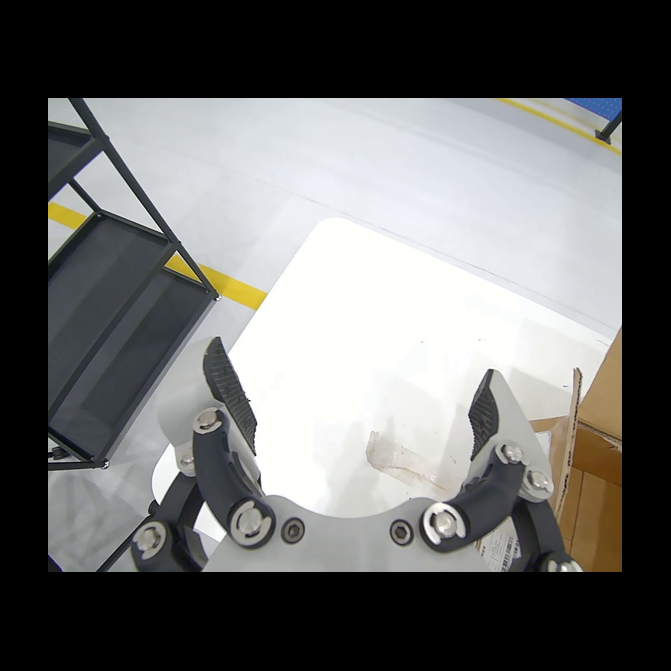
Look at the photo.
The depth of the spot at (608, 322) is 1.2 metres.
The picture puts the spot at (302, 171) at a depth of 1.5 metres.
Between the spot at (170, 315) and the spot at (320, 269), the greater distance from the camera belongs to the spot at (170, 315).
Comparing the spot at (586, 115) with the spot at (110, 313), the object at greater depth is the spot at (586, 115).
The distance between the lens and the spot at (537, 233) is 1.4 metres.
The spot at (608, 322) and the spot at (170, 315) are 2.1 metres apart.
